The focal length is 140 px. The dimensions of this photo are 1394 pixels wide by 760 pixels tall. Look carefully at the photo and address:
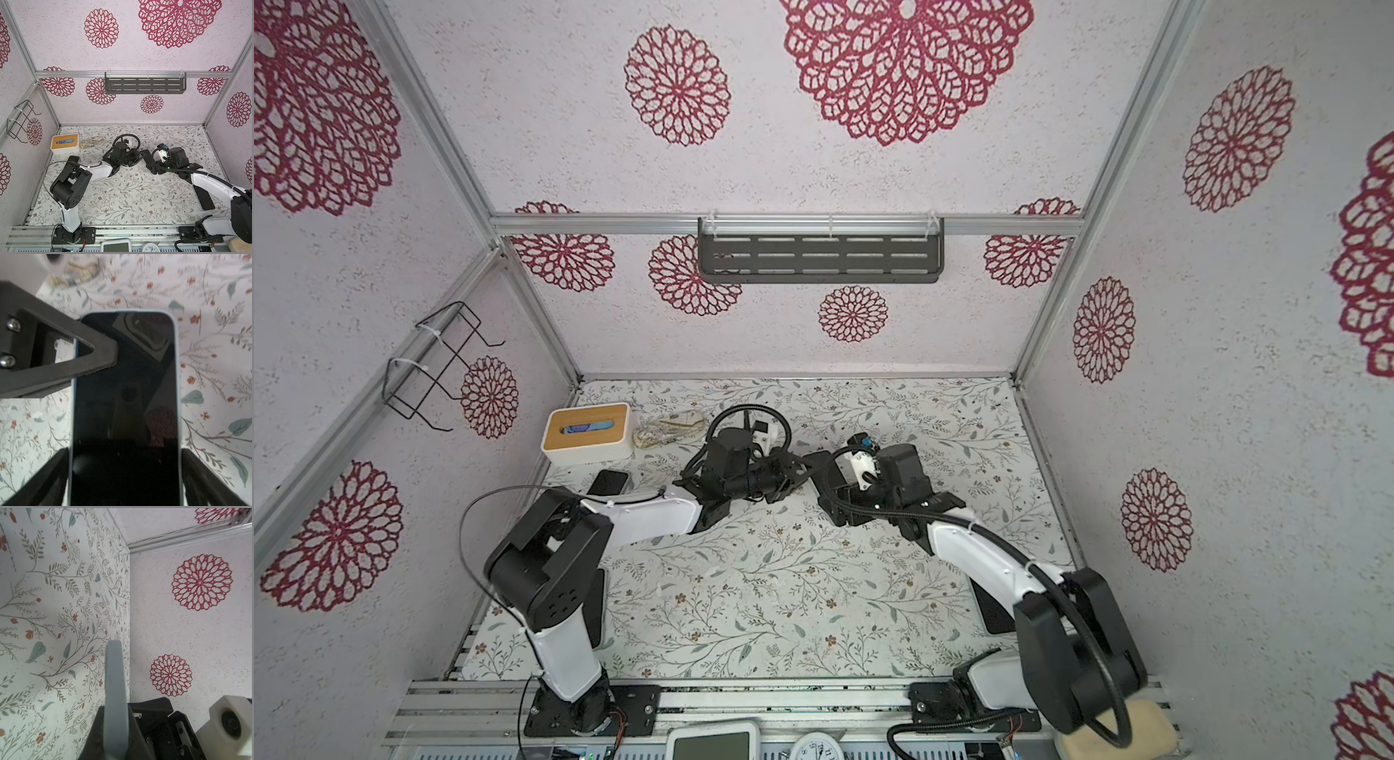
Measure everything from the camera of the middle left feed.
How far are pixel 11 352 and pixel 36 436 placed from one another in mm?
264

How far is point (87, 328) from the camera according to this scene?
94 mm

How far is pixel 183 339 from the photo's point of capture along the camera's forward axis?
0.760 ft

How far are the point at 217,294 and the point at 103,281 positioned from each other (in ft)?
0.869

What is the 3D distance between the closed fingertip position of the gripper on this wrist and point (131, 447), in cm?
1.0

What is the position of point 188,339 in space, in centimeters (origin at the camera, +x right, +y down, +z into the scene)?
(10.2, -6.3, 22.9)

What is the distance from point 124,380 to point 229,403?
163 millimetres

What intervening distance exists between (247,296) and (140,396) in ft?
0.819

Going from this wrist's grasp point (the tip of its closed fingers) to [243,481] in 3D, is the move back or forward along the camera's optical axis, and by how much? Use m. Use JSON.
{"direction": "forward", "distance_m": 0.063}

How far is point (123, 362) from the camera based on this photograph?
3.87 inches

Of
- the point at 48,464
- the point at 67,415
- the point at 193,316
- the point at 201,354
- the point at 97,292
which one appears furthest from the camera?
the point at 97,292

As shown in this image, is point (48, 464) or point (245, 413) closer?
point (48, 464)

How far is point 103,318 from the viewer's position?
4.05 inches

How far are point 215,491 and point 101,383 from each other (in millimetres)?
79

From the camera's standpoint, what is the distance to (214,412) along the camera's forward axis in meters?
0.187

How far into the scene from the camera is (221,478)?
166 millimetres

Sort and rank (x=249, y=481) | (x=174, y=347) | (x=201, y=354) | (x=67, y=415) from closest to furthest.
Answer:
(x=174, y=347), (x=249, y=481), (x=201, y=354), (x=67, y=415)

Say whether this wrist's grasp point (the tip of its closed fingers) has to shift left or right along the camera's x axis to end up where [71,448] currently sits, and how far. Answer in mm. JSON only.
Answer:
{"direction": "left", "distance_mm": 35}

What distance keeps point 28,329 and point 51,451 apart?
0.789ft

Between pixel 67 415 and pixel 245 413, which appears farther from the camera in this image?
pixel 67 415

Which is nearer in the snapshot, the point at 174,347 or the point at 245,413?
the point at 174,347

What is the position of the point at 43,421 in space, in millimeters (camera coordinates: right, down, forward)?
(-169, 80, 292)

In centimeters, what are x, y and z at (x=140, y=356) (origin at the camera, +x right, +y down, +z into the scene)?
(1.0, -1.5, 9.8)

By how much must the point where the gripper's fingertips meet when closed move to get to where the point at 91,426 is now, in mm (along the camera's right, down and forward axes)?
(-22, -19, 0)

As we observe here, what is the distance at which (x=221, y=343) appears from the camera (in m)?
0.208

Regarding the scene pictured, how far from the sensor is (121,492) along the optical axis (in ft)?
0.293

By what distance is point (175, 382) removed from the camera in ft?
0.312
